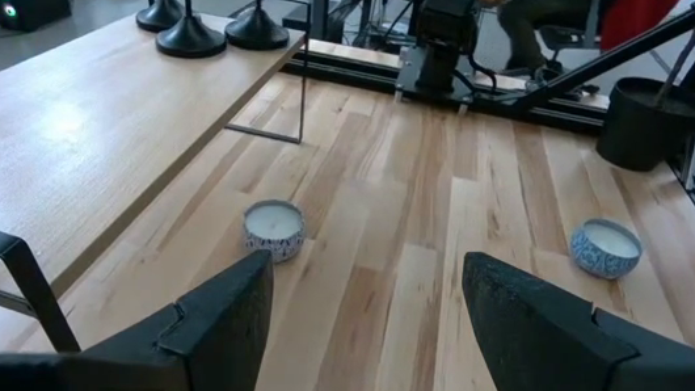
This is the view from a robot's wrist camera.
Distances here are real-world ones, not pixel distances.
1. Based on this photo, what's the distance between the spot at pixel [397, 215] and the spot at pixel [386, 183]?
2.5in
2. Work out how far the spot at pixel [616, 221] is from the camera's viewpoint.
21.0in
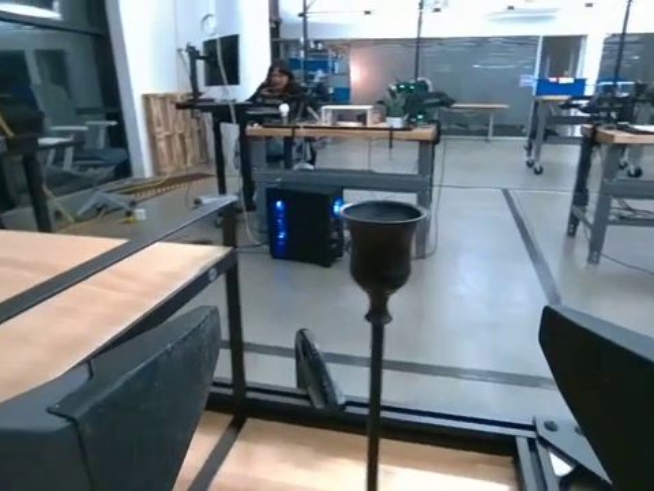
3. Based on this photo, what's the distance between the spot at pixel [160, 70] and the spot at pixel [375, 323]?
226.9in
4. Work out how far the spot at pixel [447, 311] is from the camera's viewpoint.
89.3in
